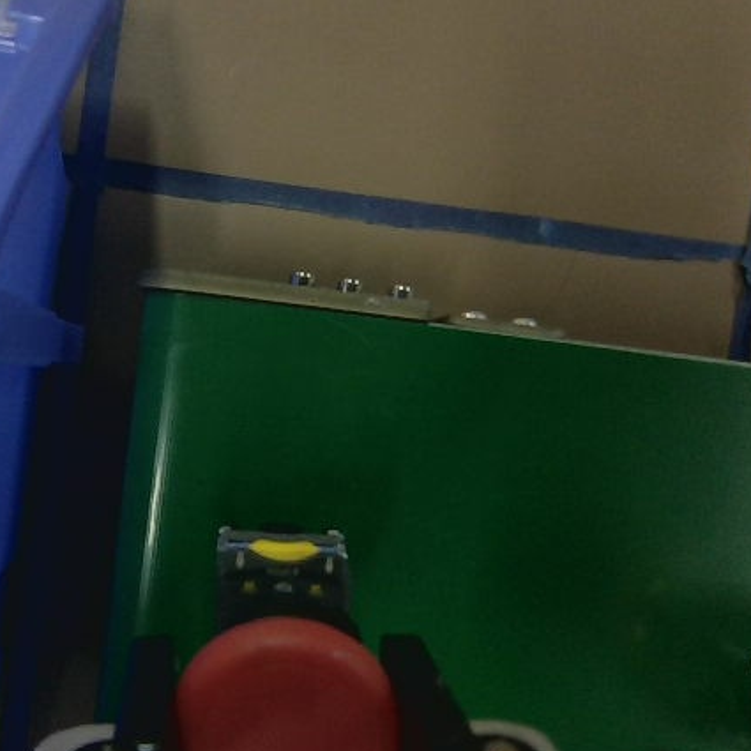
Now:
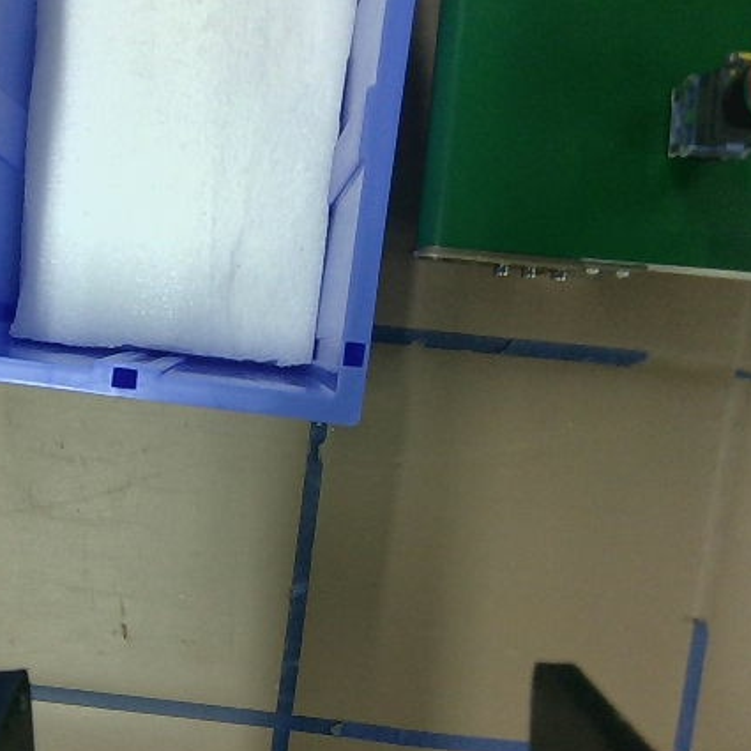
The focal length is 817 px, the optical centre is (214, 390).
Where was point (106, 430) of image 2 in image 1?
out of view
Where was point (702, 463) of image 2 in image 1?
out of view
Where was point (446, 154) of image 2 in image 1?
[125, 642]
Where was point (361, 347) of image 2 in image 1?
out of view
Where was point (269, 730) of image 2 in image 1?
out of view
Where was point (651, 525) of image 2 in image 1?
out of view
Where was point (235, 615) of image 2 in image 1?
out of view
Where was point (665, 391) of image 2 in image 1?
out of view
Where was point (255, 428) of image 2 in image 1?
out of view
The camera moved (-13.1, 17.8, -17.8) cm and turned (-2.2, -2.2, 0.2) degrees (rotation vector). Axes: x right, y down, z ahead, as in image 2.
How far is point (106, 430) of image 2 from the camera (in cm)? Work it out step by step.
Same point in image 1: out of view, so can't triangulate
Depth by eye: about 49.0 cm
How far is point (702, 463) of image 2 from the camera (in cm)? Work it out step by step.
Same point in image 1: out of view, so can't triangulate
Depth by eye: about 47.9 cm
